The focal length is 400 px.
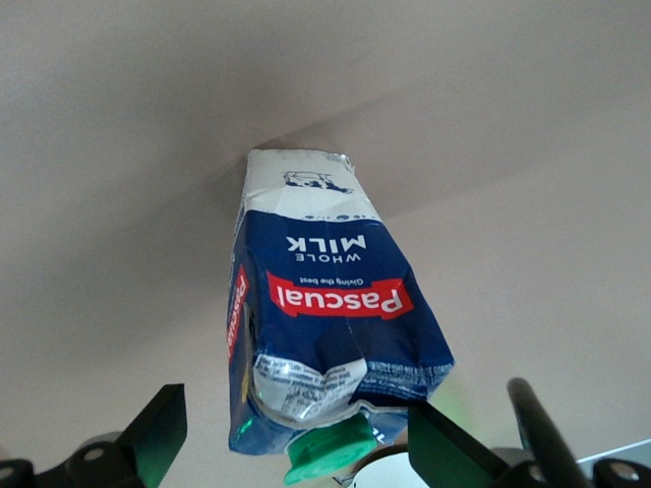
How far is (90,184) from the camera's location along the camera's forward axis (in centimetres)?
28.3

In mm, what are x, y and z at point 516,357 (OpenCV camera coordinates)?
(220, 131, 457)

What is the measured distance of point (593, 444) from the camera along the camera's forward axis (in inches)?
24.17

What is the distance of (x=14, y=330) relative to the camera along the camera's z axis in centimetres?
35.9

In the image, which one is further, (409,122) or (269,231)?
(409,122)

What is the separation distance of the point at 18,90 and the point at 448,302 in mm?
377

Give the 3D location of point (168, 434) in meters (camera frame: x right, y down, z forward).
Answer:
(-0.054, 0.064, 0.132)

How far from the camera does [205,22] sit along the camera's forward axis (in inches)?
9.11

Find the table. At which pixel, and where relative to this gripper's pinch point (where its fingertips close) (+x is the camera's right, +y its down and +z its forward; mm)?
[123,183], offset (-138, -105, 122)

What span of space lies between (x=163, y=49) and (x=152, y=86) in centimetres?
2.5

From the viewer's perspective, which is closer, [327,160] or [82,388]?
[327,160]

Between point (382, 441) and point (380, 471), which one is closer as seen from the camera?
point (382, 441)

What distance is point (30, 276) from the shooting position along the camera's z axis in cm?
32.5

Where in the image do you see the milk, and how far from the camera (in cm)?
(326, 306), 14.3 cm

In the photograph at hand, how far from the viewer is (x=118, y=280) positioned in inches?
13.22

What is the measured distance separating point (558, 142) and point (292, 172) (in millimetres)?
213

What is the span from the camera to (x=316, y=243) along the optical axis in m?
0.174

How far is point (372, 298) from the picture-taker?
0.480 feet

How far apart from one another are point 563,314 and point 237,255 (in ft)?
1.264
